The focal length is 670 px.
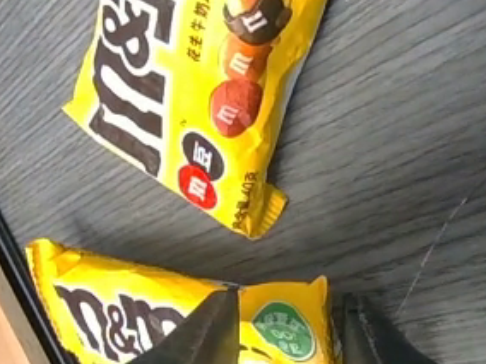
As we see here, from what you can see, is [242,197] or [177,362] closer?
[177,362]

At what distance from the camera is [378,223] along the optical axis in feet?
0.493

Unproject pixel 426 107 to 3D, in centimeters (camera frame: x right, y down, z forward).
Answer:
(3.7, -1.5, 13.3)

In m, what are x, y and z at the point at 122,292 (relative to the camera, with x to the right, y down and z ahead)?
(-0.034, 0.032, 0.192)

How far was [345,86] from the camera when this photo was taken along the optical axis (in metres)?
0.144

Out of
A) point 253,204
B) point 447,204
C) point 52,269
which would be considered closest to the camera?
point 447,204

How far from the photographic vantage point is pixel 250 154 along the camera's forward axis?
14.8cm

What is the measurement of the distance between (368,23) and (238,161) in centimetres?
4.0

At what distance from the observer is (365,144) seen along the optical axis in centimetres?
14.6

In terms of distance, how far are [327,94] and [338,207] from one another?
27 millimetres

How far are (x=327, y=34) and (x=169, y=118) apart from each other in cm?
3.9

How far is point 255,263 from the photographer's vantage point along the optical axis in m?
0.182

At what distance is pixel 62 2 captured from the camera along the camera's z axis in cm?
19.7

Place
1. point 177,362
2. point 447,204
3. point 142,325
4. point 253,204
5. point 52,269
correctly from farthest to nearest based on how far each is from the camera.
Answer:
point 52,269
point 142,325
point 253,204
point 447,204
point 177,362

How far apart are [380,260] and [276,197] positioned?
30 millimetres

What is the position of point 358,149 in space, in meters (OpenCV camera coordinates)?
(0.026, -0.007, 0.147)

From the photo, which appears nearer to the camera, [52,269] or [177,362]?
[177,362]

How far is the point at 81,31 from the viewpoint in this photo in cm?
19.6

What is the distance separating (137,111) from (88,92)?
22 millimetres

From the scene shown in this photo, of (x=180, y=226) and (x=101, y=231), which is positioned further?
(x=101, y=231)

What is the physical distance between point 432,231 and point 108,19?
0.272ft

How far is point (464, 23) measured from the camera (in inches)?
4.83

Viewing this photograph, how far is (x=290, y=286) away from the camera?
15.6 centimetres
